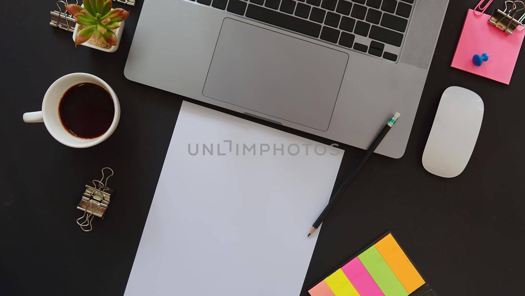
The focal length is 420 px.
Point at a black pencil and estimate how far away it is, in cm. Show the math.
Location: (354, 173)
Edges: (308, 235), (398, 113)
Span in the image = sqrt((398 - 308)^2 + (235 - 113)^2) = 152 px
Real span ≈ 18.7 cm
Depth = focal length * real span / span in the image = 420 * 18.7 / 152 = 51.7 cm
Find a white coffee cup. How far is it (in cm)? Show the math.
Location: (54, 116)
Edges: (23, 116), (119, 104)
Span in the image = sqrt((119 - 23)^2 + (116 - 104)^2) = 97 px
Real span ≈ 11.1 cm
Depth = focal length * real span / span in the image = 420 * 11.1 / 97 = 48.1 cm
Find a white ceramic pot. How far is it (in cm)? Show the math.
Location: (106, 50)
Edges: (73, 39), (122, 36)
Span in the image = sqrt((122 - 73)^2 + (39 - 36)^2) = 49 px
Real span ≈ 6.0 cm
Depth = focal length * real span / span in the image = 420 * 6.0 / 49 = 51.4 cm
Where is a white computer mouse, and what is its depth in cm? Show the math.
Location: (453, 132)
Edges: (439, 175), (468, 89)
Span in the image = sqrt((468 - 439)^2 + (175 - 89)^2) = 91 px
Real span ≈ 11.1 cm
Depth = focal length * real span / span in the image = 420 * 11.1 / 91 = 51.2 cm
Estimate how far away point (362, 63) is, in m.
0.495
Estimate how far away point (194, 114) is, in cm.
52.6
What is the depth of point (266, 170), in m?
0.528
